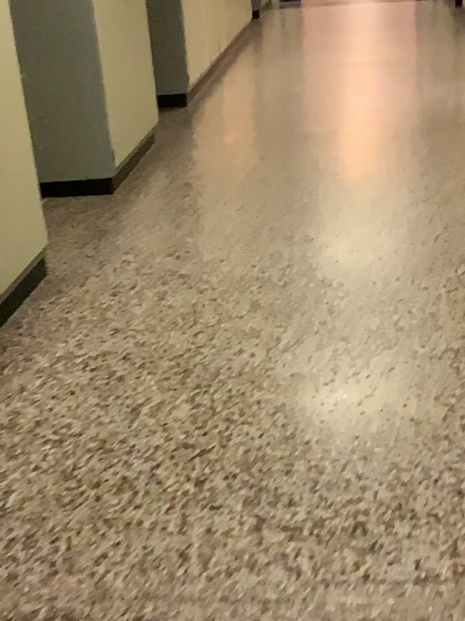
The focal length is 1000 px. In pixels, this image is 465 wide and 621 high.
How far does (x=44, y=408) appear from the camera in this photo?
3205mm

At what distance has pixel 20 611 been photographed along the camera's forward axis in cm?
226

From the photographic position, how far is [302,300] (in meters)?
3.94

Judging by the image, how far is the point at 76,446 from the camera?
2.96 m

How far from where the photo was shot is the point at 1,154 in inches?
151

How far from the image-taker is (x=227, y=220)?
16.4 ft

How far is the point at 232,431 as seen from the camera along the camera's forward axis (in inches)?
117

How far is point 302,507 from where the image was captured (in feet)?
8.49

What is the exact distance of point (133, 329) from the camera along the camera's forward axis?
12.4 feet
